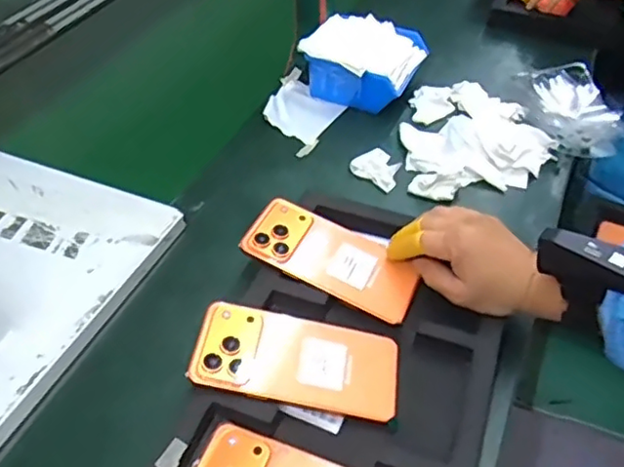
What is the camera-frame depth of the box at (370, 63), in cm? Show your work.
Edge pixels: (297, 51), (428, 51)
Actual size across the view ≈ 17.5 cm
Apparent size = 428 - 297 = 131 px
Focal length ≈ 610 px
Distance from the camera = focal length · actual size / apparent size = 610 · 17.5 / 131 = 81.5 cm
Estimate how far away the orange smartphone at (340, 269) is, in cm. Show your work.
Edge pixels: (253, 221), (413, 296)
Actual size across the view ≈ 16.6 cm
Apparent size = √((413 - 253)² + (296 - 221)²) = 177 px
Distance from the camera = focal length · actual size / apparent size = 610 · 16.6 / 177 = 57.2 cm
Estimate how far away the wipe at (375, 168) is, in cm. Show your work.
Edge pixels: (351, 160), (395, 185)
Actual size across the view ≈ 5.9 cm
Apparent size = √((395 - 351)² + (185 - 160)²) = 51 px
Distance from the camera = focal length · actual size / apparent size = 610 · 5.9 / 51 = 70.6 cm
